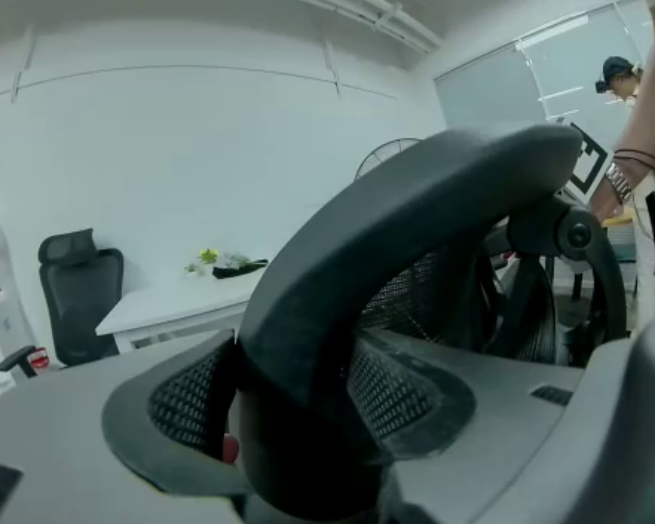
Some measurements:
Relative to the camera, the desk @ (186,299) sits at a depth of 92.9 centimetres.
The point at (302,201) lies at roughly 175.2 centimetres from the camera.
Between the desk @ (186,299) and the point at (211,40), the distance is 199.8 centimetres.
